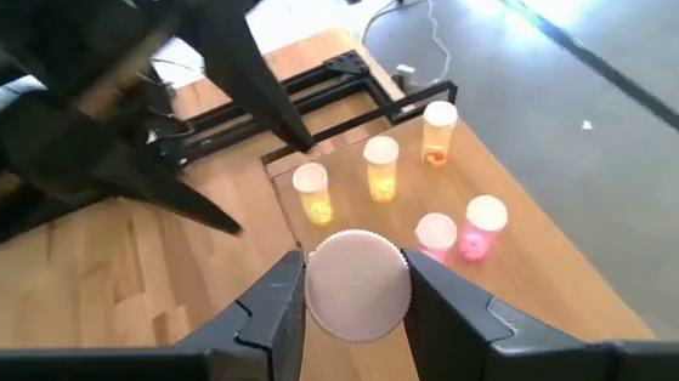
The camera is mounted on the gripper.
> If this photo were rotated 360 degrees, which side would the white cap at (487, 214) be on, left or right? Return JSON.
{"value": "right"}
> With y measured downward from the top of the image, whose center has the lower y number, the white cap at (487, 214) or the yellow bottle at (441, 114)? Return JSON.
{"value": "the yellow bottle"}
